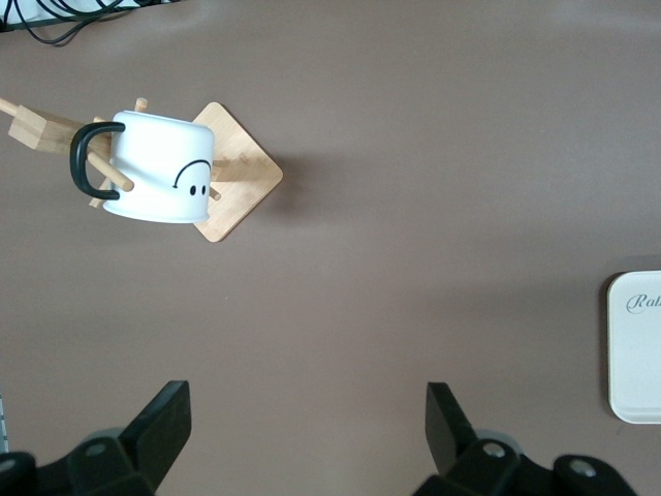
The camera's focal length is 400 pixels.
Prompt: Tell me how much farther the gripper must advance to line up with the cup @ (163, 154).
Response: Approximately 18.5cm

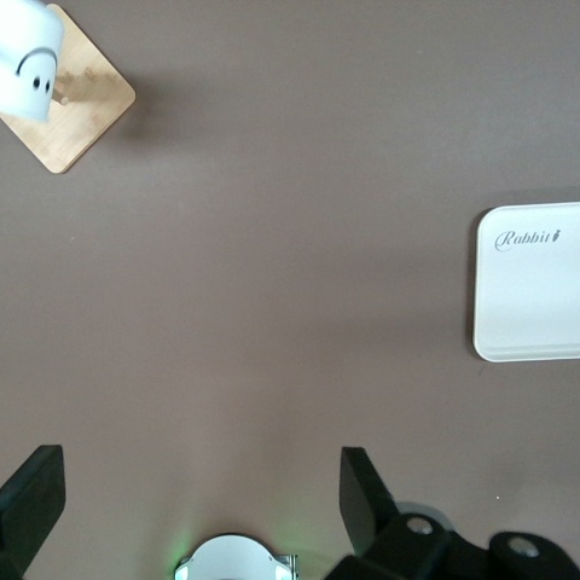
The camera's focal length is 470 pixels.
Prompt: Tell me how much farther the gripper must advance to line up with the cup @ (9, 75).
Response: Approximately 22.2cm

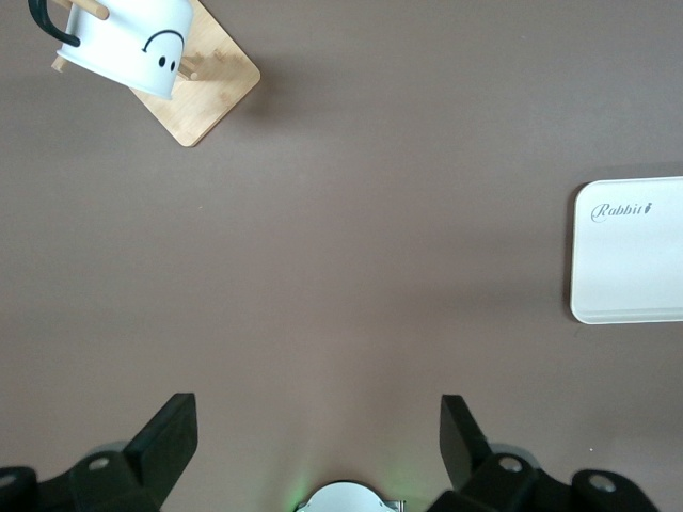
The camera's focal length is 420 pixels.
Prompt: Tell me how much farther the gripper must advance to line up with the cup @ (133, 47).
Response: Approximately 19.3cm

